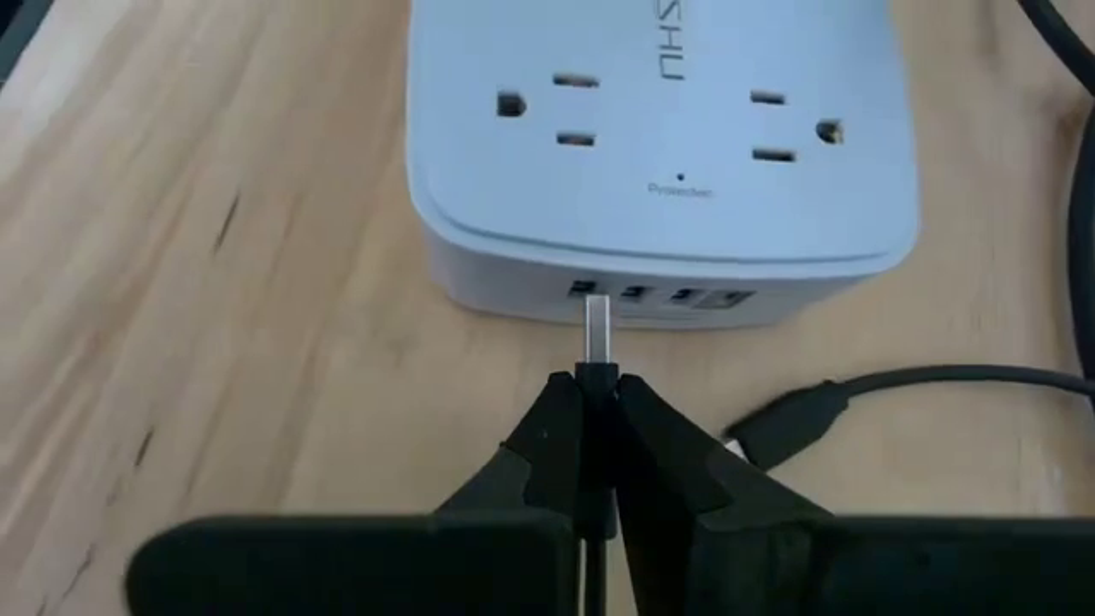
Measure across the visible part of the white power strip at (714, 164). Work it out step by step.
Real span ≈ 8.9 cm
Edges: (406, 164), (916, 164)
Span in the image = 916 − 406 = 510 px
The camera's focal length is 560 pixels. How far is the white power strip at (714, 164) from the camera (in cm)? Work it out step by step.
Depth = focal length × real span ÷ span in the image = 560 × 8.9 ÷ 510 = 9.8 cm
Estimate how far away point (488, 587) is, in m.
0.04
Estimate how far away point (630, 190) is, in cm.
9.1
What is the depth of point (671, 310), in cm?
11.5
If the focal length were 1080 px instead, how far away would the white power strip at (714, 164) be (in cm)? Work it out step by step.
Depth = focal length × real span ÷ span in the image = 1080 × 8.9 ÷ 510 = 18.8 cm
